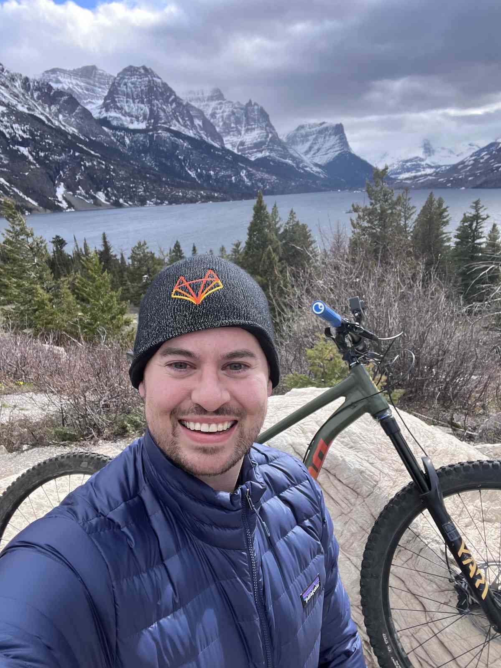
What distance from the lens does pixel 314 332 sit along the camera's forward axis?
7.59 meters

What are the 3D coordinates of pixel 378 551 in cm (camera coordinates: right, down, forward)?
(64, 109, 223)

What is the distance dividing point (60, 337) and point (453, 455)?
31.1 metres

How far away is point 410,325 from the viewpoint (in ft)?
20.8

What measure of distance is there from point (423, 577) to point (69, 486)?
7.24 ft

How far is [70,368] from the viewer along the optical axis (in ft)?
23.6

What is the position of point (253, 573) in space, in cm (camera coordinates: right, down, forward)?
(1, 66, 123)

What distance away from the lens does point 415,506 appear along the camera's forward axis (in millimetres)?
2191

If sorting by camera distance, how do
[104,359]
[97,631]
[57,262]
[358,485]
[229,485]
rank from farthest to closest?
[57,262], [104,359], [358,485], [229,485], [97,631]

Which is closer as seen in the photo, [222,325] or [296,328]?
[222,325]

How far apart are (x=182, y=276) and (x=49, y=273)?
53.4 m

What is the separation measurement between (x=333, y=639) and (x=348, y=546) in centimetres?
119

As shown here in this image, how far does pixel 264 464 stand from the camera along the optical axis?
163 cm

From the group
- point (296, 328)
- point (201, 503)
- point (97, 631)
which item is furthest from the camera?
point (296, 328)

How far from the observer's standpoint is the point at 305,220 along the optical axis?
217 ft

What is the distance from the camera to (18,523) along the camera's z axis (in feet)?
9.39

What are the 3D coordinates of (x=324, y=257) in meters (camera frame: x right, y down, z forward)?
(1.74, -1.81, 10.54)

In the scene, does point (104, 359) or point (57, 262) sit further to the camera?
point (57, 262)

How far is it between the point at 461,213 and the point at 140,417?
66.2m

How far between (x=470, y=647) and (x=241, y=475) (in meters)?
1.83

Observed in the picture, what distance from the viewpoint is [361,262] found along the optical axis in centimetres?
954

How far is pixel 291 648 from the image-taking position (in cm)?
127
